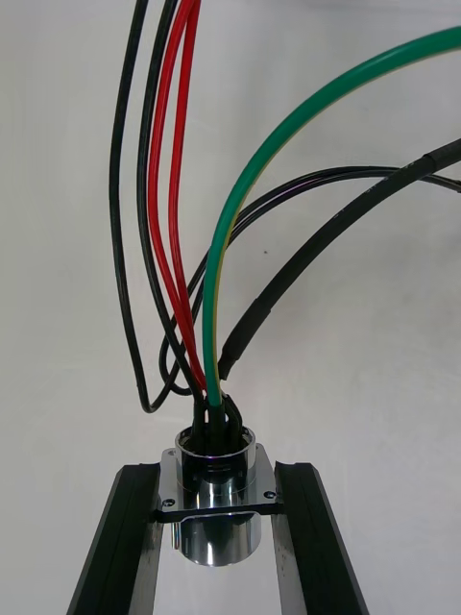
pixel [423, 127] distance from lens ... 16 cm
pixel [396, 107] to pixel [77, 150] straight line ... 14 cm
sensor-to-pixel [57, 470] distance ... 19 cm
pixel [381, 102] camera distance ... 16 cm
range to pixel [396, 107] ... 16 cm
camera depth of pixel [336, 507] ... 19 cm
